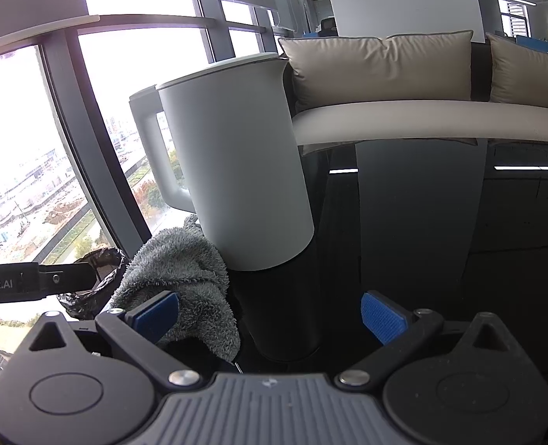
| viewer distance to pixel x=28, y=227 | 857 millimeters |
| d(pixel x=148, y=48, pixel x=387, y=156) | 1651 millimeters |
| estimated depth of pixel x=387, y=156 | 600 millimeters |
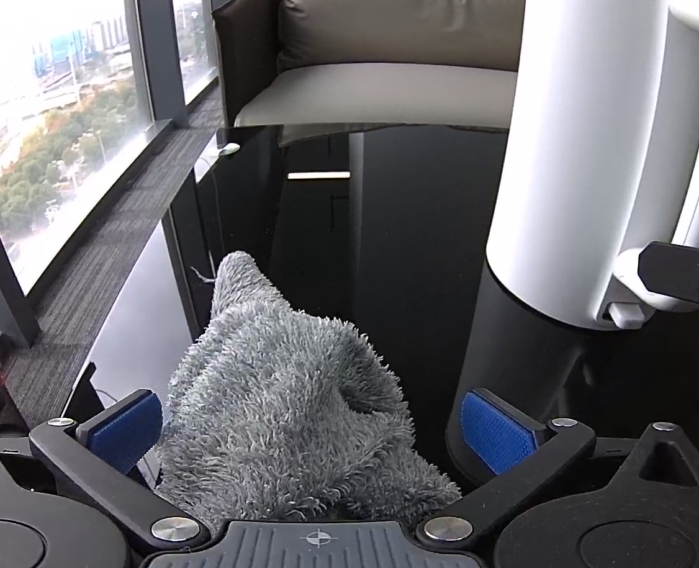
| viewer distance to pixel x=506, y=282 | 323 millimeters |
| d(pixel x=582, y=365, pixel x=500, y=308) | 71 millimeters |
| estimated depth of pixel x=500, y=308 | 307 millimeters |
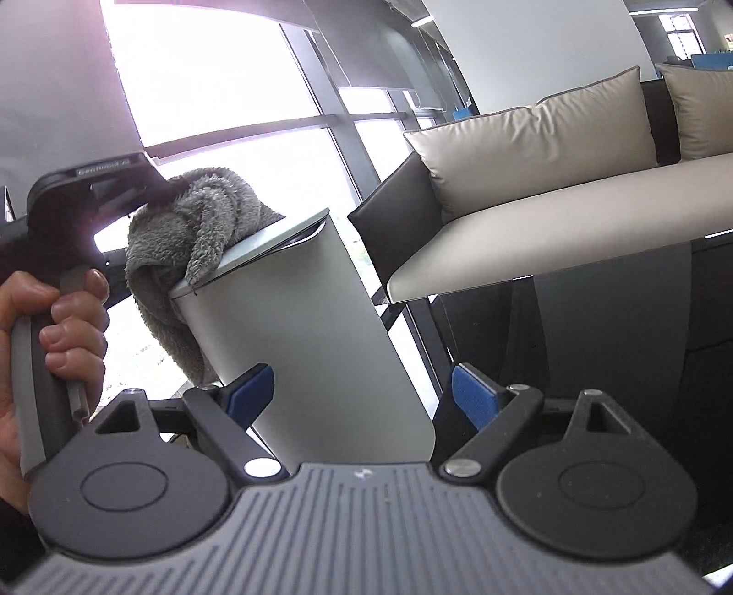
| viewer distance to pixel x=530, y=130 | 1076 millimeters |
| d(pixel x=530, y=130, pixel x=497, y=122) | 137 millimeters |
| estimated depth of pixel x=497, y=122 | 1145 millimeters |
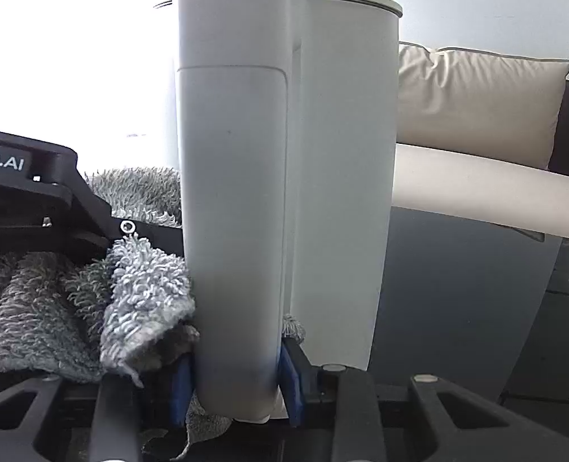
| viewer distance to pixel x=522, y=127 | 1216 millimeters |
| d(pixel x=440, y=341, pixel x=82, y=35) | 1738 millimeters |
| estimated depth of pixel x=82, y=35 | 1458 millimeters |
